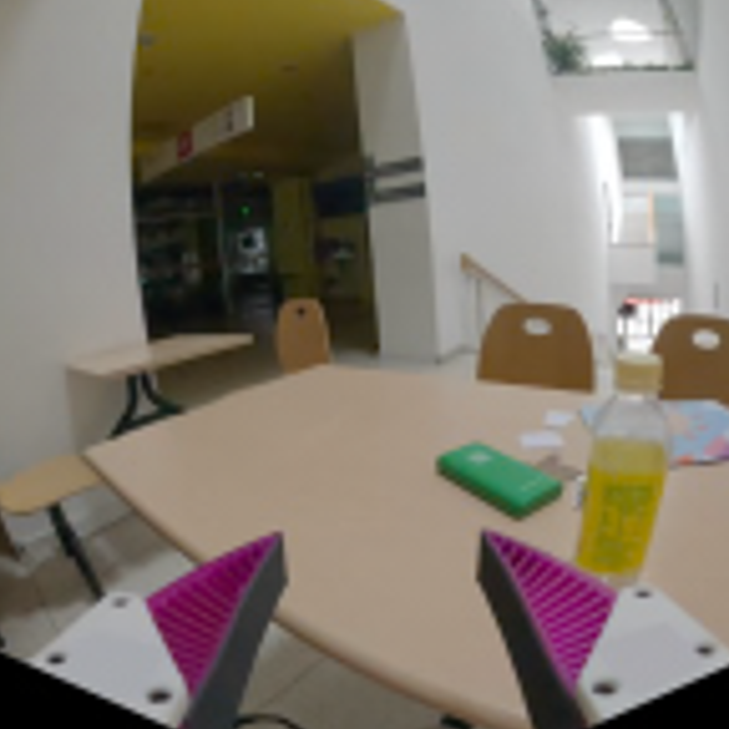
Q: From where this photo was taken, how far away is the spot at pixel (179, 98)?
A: Roughly 394 cm.
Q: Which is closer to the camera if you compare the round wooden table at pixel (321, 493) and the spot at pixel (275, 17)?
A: That would be the round wooden table at pixel (321, 493).
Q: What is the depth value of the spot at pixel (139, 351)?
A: Around 155 cm.
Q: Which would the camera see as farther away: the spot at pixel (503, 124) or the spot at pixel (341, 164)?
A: The spot at pixel (341, 164) lies farther out.
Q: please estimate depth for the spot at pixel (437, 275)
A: About 364 cm.
